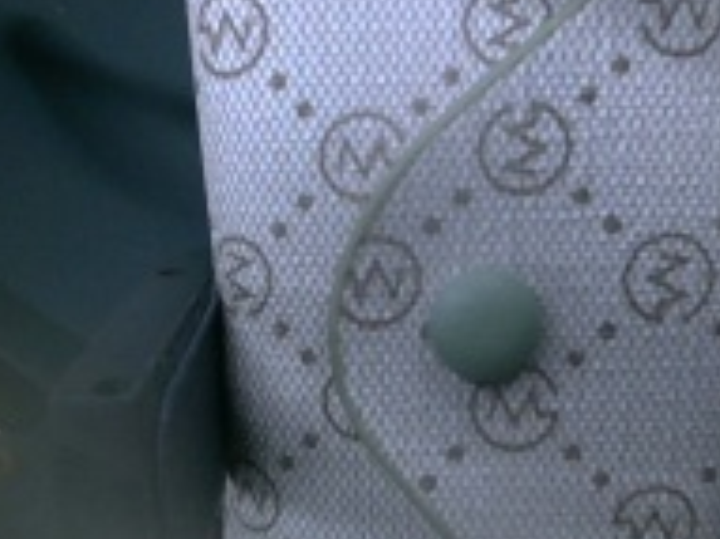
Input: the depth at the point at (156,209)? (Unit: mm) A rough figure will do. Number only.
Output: 221
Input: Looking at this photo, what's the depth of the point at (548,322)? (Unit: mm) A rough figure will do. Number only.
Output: 75
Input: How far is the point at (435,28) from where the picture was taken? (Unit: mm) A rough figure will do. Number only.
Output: 71
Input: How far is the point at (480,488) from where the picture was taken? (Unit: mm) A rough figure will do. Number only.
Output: 79
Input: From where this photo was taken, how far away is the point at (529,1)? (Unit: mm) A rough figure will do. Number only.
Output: 70
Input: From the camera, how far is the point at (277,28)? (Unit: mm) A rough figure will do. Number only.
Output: 73
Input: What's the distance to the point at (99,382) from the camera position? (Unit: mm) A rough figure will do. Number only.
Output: 71
